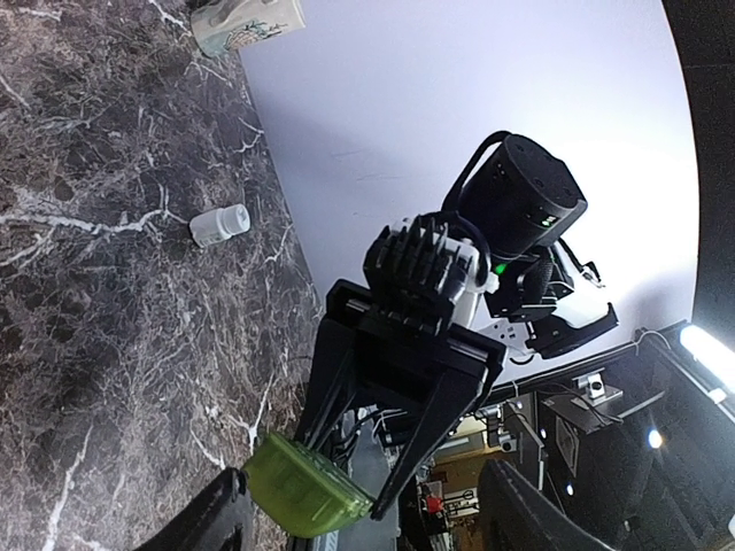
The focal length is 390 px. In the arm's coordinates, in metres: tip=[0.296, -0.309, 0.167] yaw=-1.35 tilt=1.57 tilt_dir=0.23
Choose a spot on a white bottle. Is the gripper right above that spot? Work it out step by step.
White bottle: at (218, 224)
Spot straight below the gripper: (27, 497)
Offset right in the picture ~ -0.035 m (measured in the arm's xy plane; from this camera angle, the point appears right of the landing spot)
Offset up in the picture ~ 0.258 m
Picture right, in the arm's axes = (cos(yaw), sin(yaw)) = (cos(-1.35), sin(-1.35)) = (0.219, -0.976)
Picture up, in the arm's axes = (-sin(yaw), cos(yaw)) = (0.976, 0.219)
Move = offset right * picture right + offset up * picture up = -0.035 * (0.219, -0.976) + 0.258 * (0.976, 0.219) = (0.244, 0.091) m
Goal = tip + move = (0.296, -0.309) + (0.244, 0.091) = (0.540, -0.218) m
Length of the move = sqrt(0.244**2 + 0.091**2) = 0.260 m
Lined up (within 0.02 m)? 0.260 >= 0.02, so no
